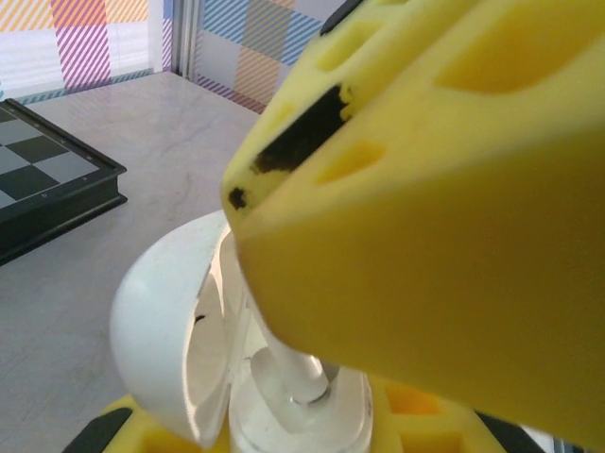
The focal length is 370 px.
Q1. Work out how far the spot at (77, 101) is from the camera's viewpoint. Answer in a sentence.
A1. The distance from the camera to the spot at (77, 101) is 21.1 in.

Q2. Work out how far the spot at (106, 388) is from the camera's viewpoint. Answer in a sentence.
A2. The distance from the camera to the spot at (106, 388) is 10.1 in.

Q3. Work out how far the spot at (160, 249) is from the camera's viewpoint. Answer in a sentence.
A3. The distance from the camera to the spot at (160, 249) is 2.4 in.

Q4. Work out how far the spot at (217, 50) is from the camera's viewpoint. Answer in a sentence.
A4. The distance from the camera to the spot at (217, 50) is 28.6 in.

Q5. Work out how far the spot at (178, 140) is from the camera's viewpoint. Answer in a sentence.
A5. The distance from the camera to the spot at (178, 140) is 20.7 in.

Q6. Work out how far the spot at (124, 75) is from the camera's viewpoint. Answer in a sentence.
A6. The distance from the camera to the spot at (124, 75) is 25.9 in.

